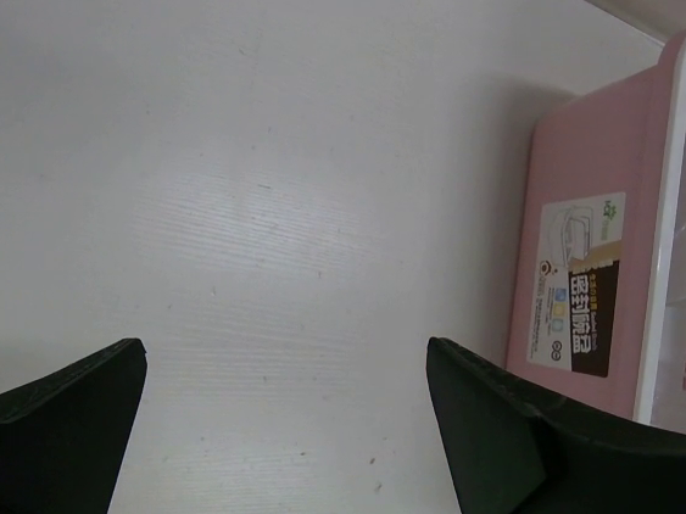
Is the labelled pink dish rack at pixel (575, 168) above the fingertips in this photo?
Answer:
yes
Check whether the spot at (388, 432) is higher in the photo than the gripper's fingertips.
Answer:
no
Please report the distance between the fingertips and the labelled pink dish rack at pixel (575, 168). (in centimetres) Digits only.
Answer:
38.9
